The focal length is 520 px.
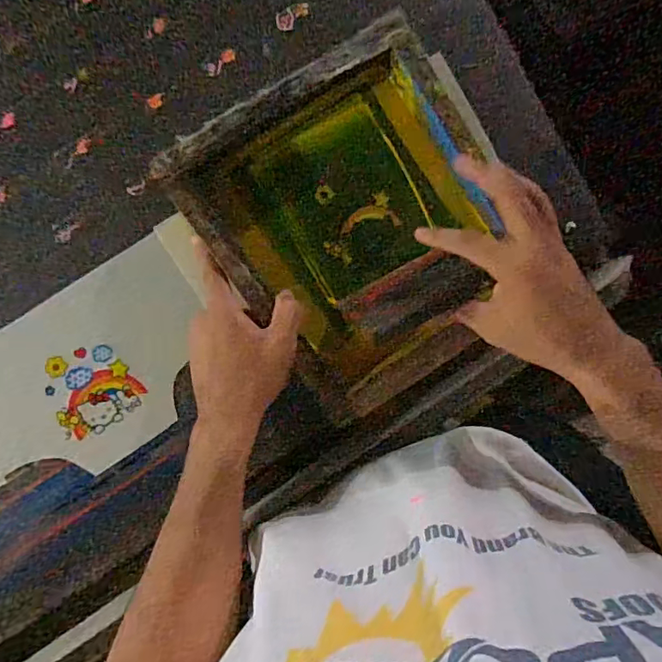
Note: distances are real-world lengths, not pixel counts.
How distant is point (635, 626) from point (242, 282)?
0.348 metres

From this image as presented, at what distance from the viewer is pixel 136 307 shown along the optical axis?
1.566 feet

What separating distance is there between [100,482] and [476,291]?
1.258ft

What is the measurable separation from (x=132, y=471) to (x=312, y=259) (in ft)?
0.865

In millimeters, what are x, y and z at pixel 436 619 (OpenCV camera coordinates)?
(54, 146, 260)

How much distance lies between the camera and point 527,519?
0.350 m

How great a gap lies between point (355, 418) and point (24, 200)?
1.147 ft

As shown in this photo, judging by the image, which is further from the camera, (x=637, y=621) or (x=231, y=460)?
(x=231, y=460)

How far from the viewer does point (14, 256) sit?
1.508ft

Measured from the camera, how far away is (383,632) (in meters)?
0.264

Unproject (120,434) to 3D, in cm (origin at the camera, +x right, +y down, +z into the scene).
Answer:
(-19.5, 9.6, 48.6)

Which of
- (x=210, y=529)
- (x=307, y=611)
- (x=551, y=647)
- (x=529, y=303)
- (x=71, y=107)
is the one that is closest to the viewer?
(x=551, y=647)

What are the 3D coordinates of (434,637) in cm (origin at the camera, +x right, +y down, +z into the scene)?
(5.1, 14.9, 25.0)

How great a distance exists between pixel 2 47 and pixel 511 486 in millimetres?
562

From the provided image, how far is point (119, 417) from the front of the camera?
48.4 cm

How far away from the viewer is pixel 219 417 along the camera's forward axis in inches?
16.71

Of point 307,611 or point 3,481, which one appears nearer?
point 307,611

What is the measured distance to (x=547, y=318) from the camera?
0.361 meters

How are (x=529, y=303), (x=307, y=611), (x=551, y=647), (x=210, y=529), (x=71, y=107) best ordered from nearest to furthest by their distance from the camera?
1. (x=551, y=647)
2. (x=307, y=611)
3. (x=529, y=303)
4. (x=210, y=529)
5. (x=71, y=107)

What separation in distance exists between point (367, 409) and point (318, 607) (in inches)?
7.83

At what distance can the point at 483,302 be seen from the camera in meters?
0.398

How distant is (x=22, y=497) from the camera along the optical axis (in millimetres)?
483

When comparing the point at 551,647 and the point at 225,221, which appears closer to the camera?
the point at 551,647
